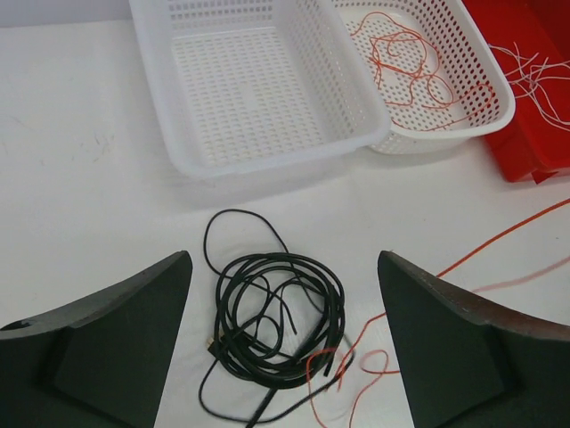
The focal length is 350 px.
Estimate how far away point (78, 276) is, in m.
0.40
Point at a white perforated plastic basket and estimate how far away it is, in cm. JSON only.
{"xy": [260, 84], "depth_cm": 53.9}
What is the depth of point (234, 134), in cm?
49.8
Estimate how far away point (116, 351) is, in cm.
8.7
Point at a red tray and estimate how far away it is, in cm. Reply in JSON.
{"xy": [531, 151], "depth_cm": 47.9}
